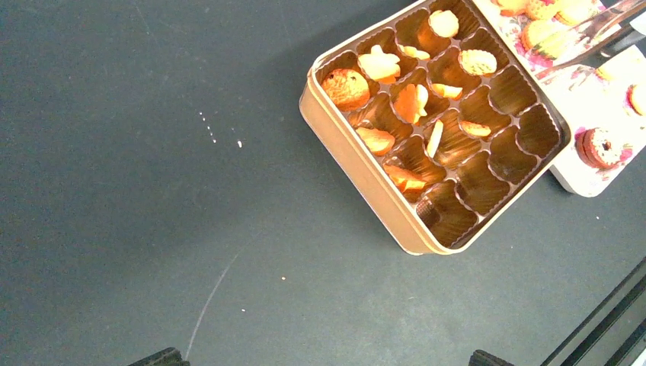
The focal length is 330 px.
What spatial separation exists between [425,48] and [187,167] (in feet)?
0.77

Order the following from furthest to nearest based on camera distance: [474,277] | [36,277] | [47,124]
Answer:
[474,277]
[47,124]
[36,277]

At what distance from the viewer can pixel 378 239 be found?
288mm

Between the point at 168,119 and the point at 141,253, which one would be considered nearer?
the point at 141,253

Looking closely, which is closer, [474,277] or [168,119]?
[168,119]

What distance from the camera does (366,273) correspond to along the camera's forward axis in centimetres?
28.0

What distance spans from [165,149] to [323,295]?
173mm

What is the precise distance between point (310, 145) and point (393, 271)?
13.1 cm

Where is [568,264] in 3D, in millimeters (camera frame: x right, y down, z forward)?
(243, 79, 328)

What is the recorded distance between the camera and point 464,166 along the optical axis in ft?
0.97

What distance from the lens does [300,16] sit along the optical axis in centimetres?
31.7

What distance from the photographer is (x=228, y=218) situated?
0.26 meters

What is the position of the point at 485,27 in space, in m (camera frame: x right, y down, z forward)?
(0.146, -0.144, 0.300)

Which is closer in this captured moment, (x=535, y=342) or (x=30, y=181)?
(x=30, y=181)

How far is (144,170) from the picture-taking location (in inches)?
10.12

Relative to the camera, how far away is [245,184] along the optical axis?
0.894 ft

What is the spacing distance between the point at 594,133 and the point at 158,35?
0.44 m

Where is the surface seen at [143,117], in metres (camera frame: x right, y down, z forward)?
(-0.147, -0.054, 0.265)

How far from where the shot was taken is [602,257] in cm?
33.9

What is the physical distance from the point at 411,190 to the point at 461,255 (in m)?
0.09

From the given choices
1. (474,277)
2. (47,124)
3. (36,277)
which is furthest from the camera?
(474,277)

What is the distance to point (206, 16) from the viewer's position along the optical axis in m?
0.29

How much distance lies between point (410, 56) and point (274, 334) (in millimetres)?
251
